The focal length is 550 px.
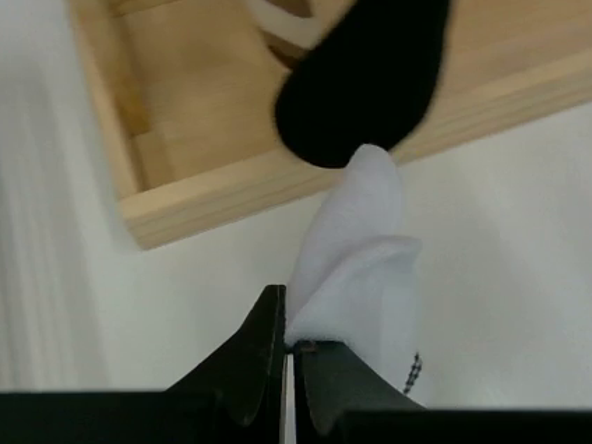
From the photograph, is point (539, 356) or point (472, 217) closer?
point (539, 356)

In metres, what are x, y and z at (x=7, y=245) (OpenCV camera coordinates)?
(-0.207, 0.017, 0.385)

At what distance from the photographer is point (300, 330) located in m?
0.109

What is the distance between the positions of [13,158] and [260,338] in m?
0.384

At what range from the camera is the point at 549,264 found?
379mm

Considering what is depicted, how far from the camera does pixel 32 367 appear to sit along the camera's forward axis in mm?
347

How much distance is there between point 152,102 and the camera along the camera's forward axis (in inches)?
17.04

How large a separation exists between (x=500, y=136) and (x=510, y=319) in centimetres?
14.6

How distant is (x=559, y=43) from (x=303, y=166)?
26.3 centimetres

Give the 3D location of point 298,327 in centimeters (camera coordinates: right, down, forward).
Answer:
(0.0, 2.1, 11.1)

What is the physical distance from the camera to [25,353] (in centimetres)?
35.1

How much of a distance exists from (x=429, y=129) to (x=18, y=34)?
362mm

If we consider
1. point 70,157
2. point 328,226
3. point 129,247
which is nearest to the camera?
point 328,226

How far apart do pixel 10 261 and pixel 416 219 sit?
0.954 ft

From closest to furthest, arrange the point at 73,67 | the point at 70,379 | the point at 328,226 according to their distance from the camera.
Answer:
1. the point at 328,226
2. the point at 70,379
3. the point at 73,67

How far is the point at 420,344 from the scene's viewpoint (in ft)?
1.164

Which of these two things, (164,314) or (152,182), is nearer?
(164,314)

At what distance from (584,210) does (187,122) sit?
0.994 ft

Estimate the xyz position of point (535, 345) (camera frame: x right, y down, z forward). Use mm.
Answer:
(155, 80, 354)

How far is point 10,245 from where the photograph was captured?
1.262 feet

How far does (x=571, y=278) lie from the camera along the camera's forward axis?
1.231 ft

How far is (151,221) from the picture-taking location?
35.0 cm
